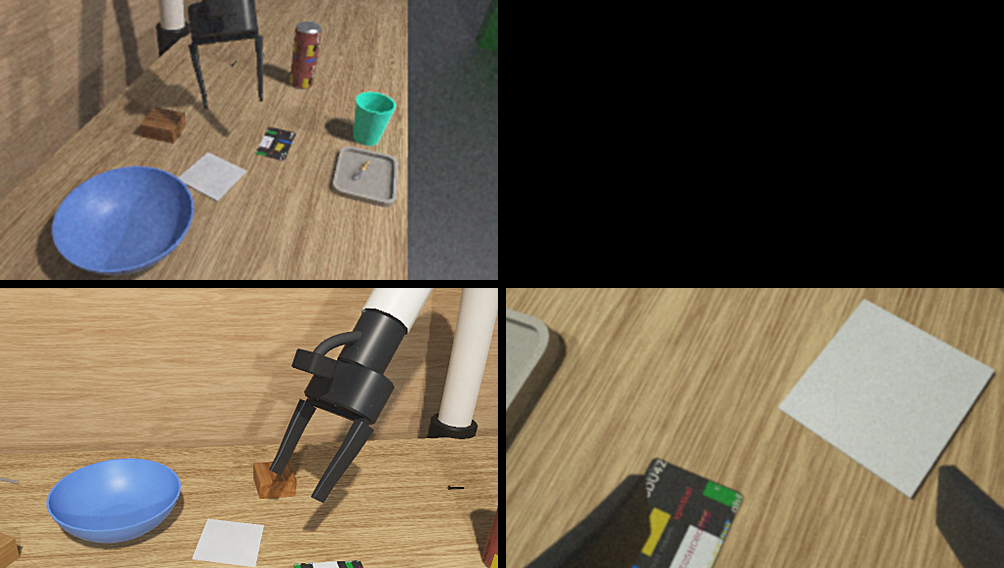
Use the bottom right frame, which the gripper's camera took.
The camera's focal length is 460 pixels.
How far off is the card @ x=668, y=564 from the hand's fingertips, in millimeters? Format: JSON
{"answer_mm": 115}
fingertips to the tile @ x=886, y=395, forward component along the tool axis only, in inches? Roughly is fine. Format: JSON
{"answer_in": 4}
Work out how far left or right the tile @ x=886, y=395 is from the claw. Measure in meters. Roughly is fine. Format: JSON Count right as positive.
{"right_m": 0.05}
